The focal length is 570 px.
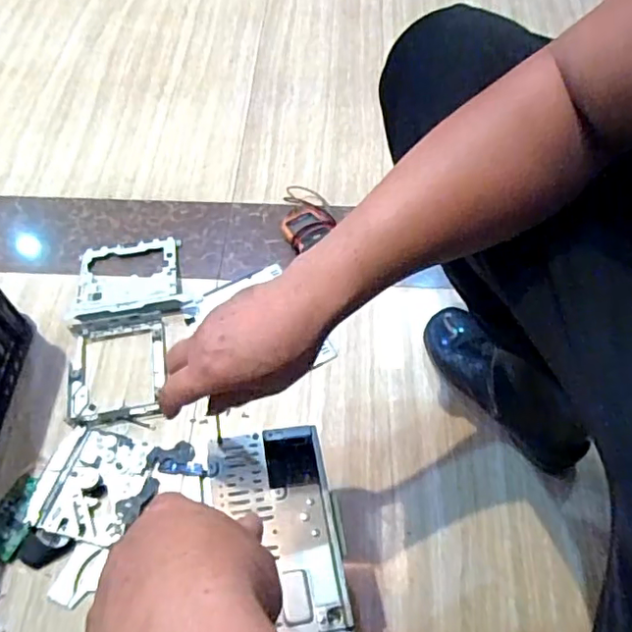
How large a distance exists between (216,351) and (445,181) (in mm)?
187

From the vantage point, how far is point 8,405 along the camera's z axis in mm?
761

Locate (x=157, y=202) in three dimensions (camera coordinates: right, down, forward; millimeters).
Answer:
(-261, -186, 942)

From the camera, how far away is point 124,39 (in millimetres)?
1157

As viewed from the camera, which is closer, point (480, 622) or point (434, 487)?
point (480, 622)

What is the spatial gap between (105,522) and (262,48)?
3.056 feet

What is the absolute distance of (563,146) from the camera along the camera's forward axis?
1.170 feet

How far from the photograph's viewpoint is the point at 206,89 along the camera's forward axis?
1.109m

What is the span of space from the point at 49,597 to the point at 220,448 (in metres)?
0.307

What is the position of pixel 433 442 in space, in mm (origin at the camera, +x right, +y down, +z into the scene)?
(146, 157, 713)

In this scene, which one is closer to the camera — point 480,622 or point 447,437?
point 480,622

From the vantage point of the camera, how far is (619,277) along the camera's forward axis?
15.90 inches

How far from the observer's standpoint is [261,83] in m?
1.080

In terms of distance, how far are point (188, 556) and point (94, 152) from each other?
0.943 meters

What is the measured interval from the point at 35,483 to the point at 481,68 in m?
0.659

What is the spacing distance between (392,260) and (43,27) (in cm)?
112.0

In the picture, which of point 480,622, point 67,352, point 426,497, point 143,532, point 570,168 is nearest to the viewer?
point 143,532

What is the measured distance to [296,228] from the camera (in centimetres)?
86.3

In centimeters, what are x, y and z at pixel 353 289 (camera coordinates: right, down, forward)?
(2.5, -1.7, 38.1)

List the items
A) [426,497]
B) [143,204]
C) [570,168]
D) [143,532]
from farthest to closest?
[143,204], [426,497], [570,168], [143,532]

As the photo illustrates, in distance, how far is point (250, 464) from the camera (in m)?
0.505

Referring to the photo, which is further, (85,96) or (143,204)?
(85,96)

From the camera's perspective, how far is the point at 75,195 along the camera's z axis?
94.5cm
